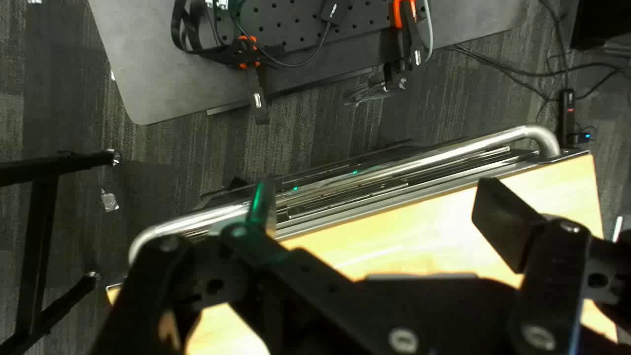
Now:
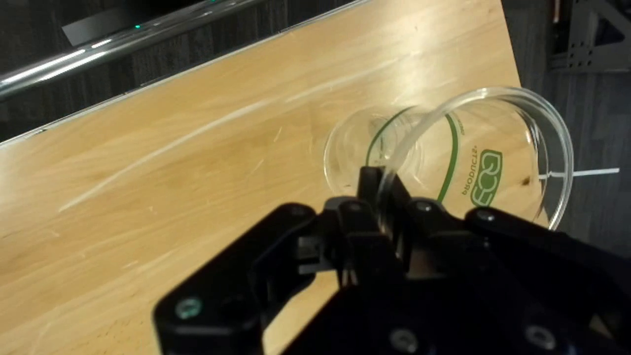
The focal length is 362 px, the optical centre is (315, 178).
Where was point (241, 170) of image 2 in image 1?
hidden
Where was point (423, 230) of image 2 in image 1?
on the gripper
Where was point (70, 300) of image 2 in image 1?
out of view
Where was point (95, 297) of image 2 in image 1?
out of view
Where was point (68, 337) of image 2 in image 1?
out of view
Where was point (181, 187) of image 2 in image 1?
hidden
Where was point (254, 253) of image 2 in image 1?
on the gripper
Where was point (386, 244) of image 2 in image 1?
on the gripper
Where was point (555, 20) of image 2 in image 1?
out of view
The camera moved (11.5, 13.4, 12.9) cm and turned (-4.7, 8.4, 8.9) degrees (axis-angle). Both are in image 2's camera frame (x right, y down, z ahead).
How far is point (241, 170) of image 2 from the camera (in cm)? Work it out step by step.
In image 1: hidden, so can't triangulate
Depth by eye ~ 38.4 cm
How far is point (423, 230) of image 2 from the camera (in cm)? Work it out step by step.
In image 1: it moves with the camera, so can't triangulate
Depth by eye ~ 11.1 cm
